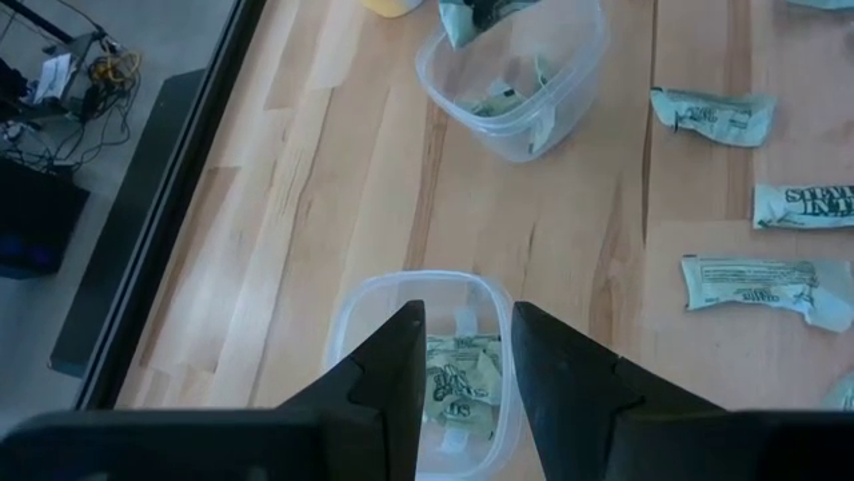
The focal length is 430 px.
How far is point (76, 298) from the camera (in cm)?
197.2
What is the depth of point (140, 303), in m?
0.35
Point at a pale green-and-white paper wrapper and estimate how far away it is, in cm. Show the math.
Pixel: (790, 206)
Edges: (803, 186), (803, 227)
Size in the image = 227 - 186 = 41 px
Actual size ~ 1.7 cm
Depth = focal length * actual size / size in the image = 430 * 1.7 / 41 = 17.8 cm
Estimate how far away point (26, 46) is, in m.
2.90
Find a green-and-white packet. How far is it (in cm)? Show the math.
Pixel: (727, 119)
Edges: (710, 138), (713, 94)
Size in the image = sqrt((713 - 710)**2 + (138 - 94)**2) = 44 px
Actual size ~ 2.2 cm
Depth = focal length * actual size / size in the image = 430 * 2.2 / 44 = 21.5 cm
